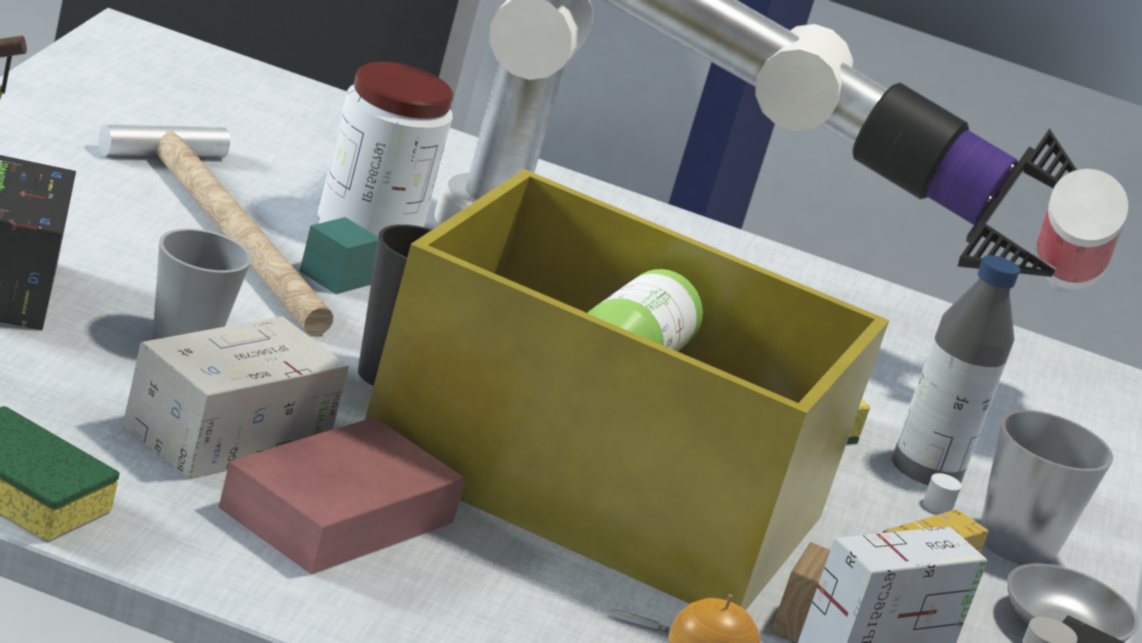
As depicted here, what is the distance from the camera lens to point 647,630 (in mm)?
1870

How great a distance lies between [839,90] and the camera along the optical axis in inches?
90.28

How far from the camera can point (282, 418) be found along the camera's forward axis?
1927 mm

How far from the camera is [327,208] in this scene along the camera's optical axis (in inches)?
90.10

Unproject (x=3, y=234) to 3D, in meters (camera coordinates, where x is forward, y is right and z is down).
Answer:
(1.986, -0.408, -0.062)

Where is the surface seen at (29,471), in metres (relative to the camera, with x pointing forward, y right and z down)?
(1.785, -0.349, 0.097)

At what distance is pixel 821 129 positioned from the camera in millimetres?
5676

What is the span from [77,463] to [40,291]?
9.41 inches

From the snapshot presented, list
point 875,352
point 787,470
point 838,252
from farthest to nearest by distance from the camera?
point 838,252, point 875,352, point 787,470

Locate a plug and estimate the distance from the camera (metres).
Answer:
(639,620), 1.868 metres

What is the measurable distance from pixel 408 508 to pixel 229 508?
12.0 centimetres

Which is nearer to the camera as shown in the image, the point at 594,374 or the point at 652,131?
the point at 594,374

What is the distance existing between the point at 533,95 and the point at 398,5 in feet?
2.811

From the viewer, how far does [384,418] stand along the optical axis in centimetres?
196.3

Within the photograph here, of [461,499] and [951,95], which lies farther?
[951,95]

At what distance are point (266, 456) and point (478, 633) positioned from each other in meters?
0.193

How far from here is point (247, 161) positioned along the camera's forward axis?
239.0 cm

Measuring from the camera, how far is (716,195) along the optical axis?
4.275 meters
